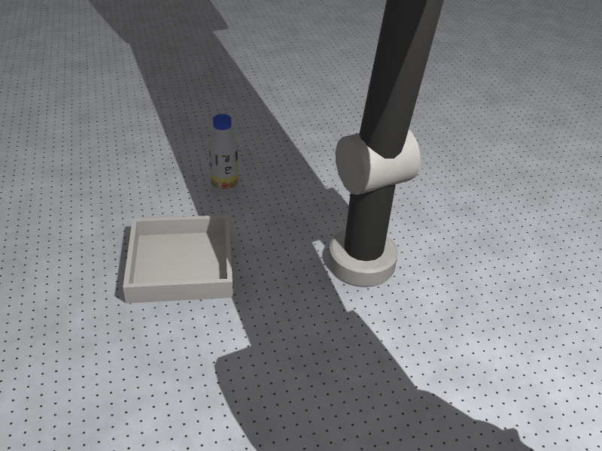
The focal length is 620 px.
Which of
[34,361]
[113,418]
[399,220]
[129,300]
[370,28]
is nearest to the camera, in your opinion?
[113,418]

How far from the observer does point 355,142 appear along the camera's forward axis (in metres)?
0.810

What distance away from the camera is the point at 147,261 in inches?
37.70

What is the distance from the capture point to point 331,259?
95.1 centimetres

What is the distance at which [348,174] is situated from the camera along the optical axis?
84.8 cm

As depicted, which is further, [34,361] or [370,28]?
[370,28]

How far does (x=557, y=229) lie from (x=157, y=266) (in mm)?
672

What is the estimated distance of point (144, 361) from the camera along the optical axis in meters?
0.815

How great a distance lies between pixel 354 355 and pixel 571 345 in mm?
307

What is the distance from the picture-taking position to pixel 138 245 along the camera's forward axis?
0.984 m

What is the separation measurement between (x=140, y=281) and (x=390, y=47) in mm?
493

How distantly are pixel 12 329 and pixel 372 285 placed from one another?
510 mm

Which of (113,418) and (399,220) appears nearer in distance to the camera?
(113,418)

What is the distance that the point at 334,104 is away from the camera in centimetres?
137.3

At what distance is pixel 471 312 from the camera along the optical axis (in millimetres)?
910

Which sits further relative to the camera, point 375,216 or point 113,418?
point 375,216

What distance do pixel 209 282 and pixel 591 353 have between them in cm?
54.2

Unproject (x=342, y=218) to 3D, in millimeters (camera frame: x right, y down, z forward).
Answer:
(71, -12, 1065)

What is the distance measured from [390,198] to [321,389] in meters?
0.278

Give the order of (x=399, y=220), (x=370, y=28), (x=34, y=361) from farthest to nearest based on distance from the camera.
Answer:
(x=370, y=28)
(x=399, y=220)
(x=34, y=361)

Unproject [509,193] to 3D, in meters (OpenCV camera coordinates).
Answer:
(0.383, -0.059, 1.144)

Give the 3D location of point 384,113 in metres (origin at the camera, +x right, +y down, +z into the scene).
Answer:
(0.102, -0.138, 0.764)

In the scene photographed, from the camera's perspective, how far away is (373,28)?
1710mm
